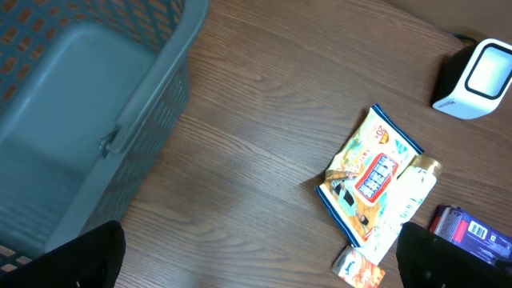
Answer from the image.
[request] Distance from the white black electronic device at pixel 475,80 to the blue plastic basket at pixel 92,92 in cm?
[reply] 65.2 cm
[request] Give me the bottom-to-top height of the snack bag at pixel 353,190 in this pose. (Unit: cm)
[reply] 5.1 cm
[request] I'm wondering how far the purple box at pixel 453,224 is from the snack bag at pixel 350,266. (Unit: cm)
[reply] 19.4 cm
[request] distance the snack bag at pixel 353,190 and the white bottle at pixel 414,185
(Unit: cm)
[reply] 10.8 cm
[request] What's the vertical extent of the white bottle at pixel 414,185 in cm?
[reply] 5.4 cm
